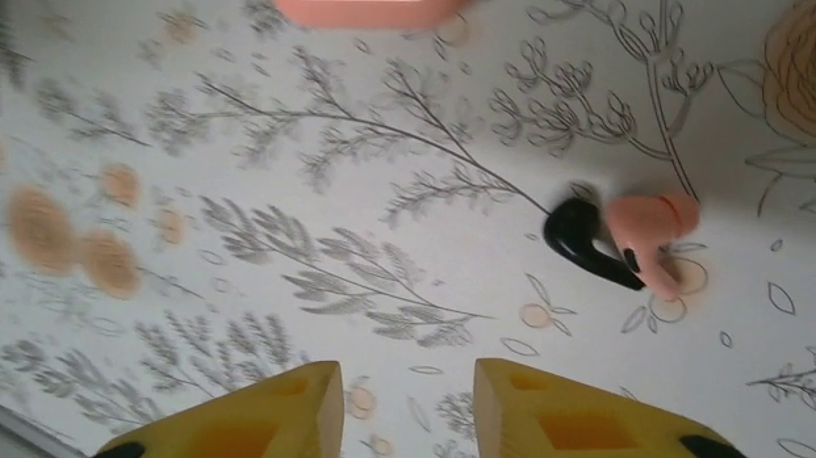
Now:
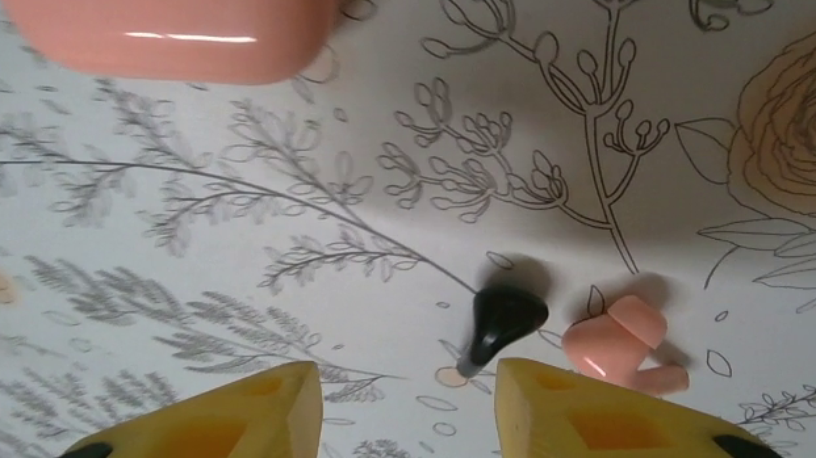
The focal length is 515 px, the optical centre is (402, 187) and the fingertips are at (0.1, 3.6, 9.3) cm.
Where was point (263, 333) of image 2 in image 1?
[375, 270]
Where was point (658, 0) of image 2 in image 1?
out of view
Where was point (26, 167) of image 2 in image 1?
[227, 119]
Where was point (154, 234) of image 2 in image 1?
[306, 173]
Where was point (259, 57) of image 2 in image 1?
[422, 12]
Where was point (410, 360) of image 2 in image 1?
[499, 297]
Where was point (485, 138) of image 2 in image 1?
[571, 83]
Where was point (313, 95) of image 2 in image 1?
[446, 53]
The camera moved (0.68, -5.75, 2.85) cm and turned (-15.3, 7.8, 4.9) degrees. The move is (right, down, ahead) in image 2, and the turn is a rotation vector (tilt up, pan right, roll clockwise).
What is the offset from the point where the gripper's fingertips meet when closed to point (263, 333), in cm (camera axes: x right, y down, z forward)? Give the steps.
Match in image 1: (375, 270)
Lens distortion: small
Without the rotation = (375, 270) rotated by (15.3, -7.8, -4.9) degrees = (305, 137)
Shift in y = 137 - 333 = -196 px
Pixels from centre = 137 - 187 = -50 px
Depth = (focal length * move down - pixels from centre * move ahead) / shift = (515 * (-5.75) - (-50) * 2.85) / (-196) = (-2961.25 - (-142.5)) / (-196) = -2818.75 / (-196) = 14.4 cm
Right of the camera = (x - centre x) * depth / focal length = (263 - 402) * 14.4 / 515 = -3.9 cm
Down from the camera = (y - centre y) * depth / focal length = (333 - 187) * 14.4 / 515 = 4.1 cm
From the fingertips = (right, down, depth) - fingertips = (-3.9, 4.1, 14.4) - (0.1, 3.6, 9.3) = (-4.0, 0.5, 5.1) cm
Between the fingers? no
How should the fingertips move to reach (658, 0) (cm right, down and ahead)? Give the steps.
Match in image 1: out of view, so can't triangulate
Depth by eye ≈ 8.4 cm
Right of the camera = (x - centre x) * depth / focal length = (658 - 402) * 8.4 / 515 = 4.2 cm
Down from the camera = (y - centre y) * depth / focal length = (0 - 187) * 8.4 / 515 = -3.1 cm
From the fingertips = (right, down, depth) - fingertips = (4.2, -3.1, 8.4) - (0.1, 3.6, 9.3) = (4.1, -6.7, -0.9) cm
Between the fingers? no
